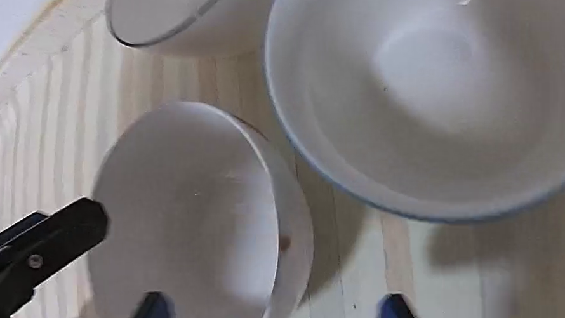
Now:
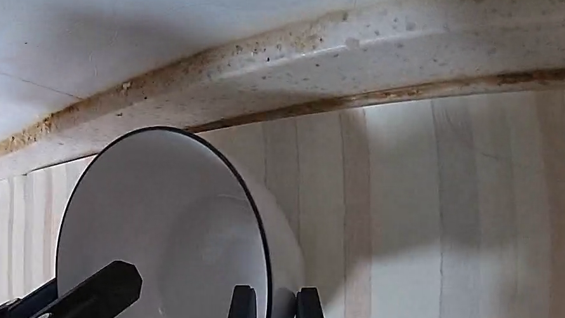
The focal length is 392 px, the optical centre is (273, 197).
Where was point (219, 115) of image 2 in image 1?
out of view
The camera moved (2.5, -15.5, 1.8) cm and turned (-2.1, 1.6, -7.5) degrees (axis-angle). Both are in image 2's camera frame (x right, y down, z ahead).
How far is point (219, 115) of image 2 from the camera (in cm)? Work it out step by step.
Same point in image 1: out of view, so can't triangulate
Estimated depth ≈ 18.0 cm
